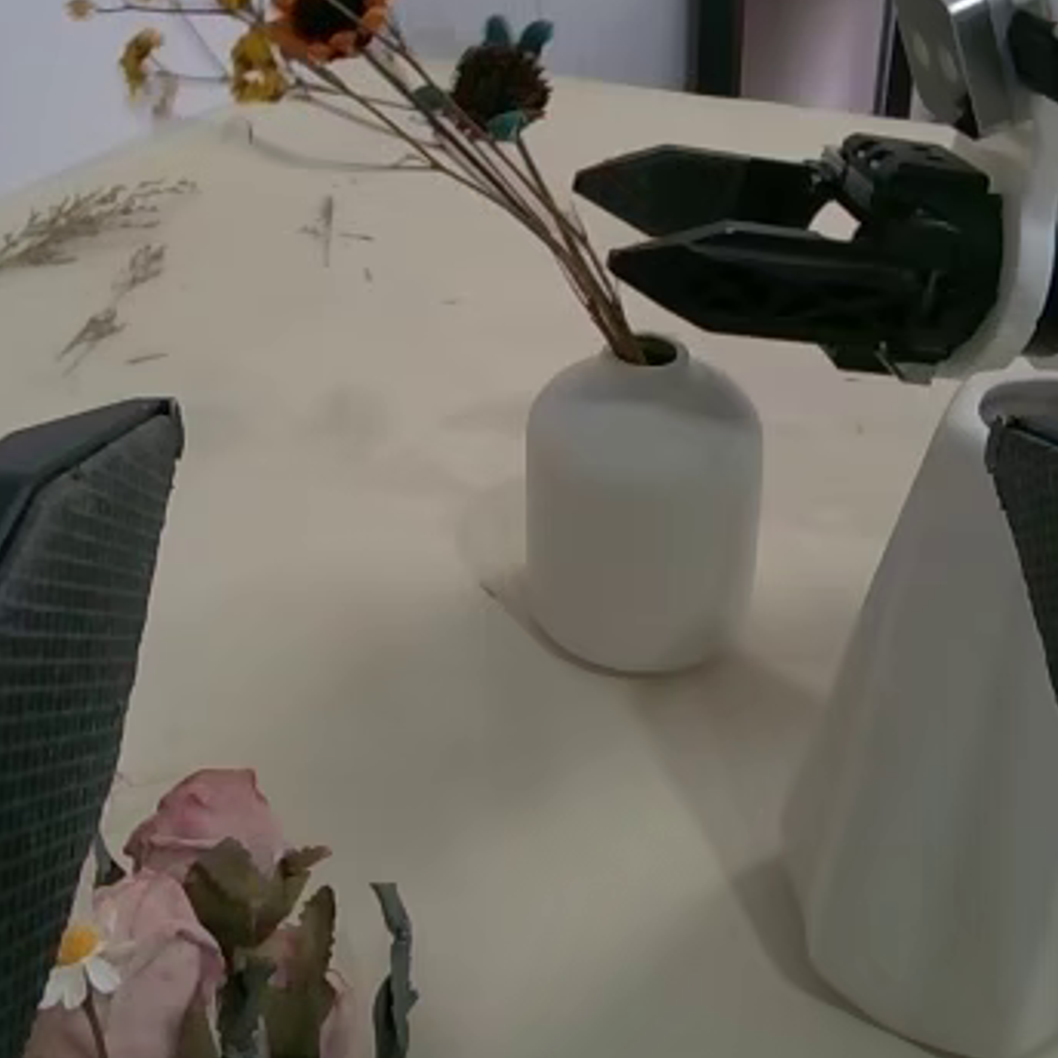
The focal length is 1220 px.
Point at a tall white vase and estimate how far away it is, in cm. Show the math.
Pixel: (644, 456)
Edges: (644, 367), (644, 672)
Span in pixels = 672 - 367 = 305 px
True span: about 9.3 cm
Distance = focal length * true span / span in pixels = 1220 * 9.3 / 305 = 37.2 cm
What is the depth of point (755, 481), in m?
0.347
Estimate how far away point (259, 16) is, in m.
0.348
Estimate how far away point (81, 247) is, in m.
0.680
